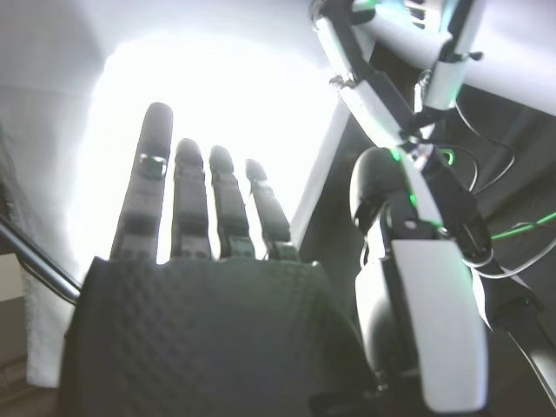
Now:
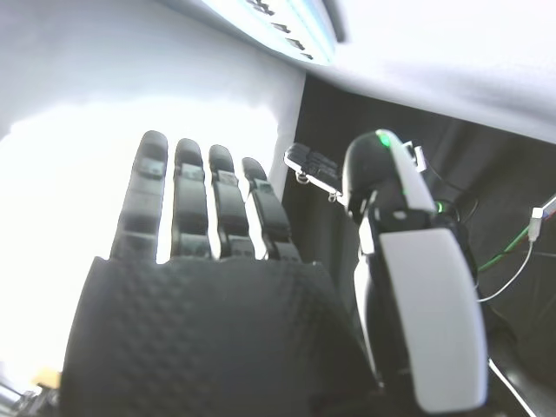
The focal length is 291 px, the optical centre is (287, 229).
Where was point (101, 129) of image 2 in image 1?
[185, 67]
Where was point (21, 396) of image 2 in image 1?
hidden
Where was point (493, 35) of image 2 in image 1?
out of view
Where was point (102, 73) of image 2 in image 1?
[194, 13]
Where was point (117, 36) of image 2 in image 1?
out of view
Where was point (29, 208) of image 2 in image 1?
[116, 130]
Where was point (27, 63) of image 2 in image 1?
out of view
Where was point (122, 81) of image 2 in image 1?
[209, 23]
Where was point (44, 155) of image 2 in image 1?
[135, 82]
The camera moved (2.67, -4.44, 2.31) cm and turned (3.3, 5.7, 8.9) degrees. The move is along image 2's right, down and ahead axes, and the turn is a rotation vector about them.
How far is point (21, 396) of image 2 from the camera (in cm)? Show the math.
Match in image 1: hidden, so can't triangulate
Estimated depth ≈ 35.9 cm
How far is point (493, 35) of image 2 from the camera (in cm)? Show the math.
Match in image 1: out of view, so can't triangulate
Estimated depth ≈ 19.0 cm
